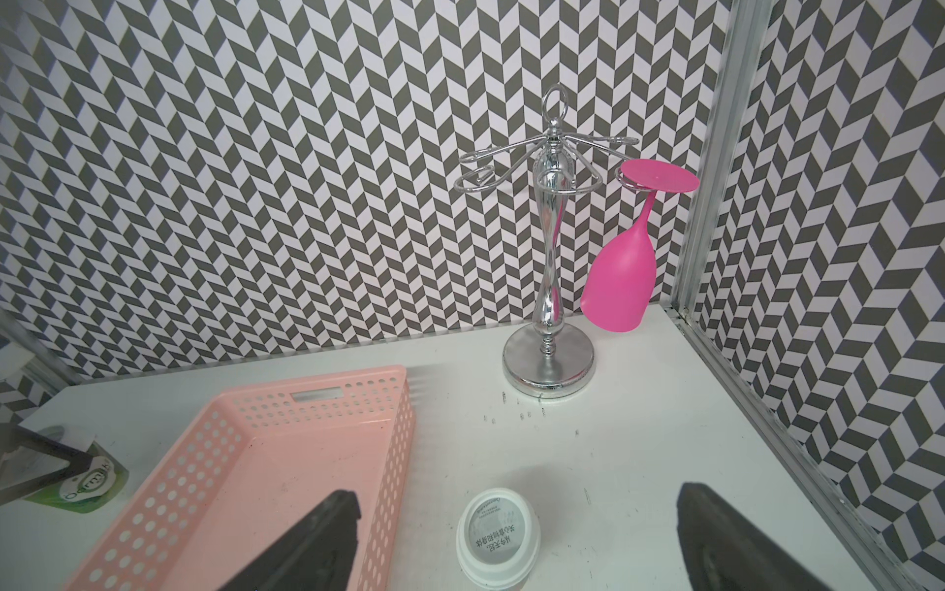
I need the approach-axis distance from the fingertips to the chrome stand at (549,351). For the fingertips to be even with the chrome stand, the arm must advance 37.1 cm.
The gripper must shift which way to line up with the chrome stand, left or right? From the hand's current position, the chrome stand is to the right.
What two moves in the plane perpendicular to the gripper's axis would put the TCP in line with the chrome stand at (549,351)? To line the gripper up with the chrome stand at (549,351) in its own frame, it should move 7.8 cm to the right and 19.7 cm down.
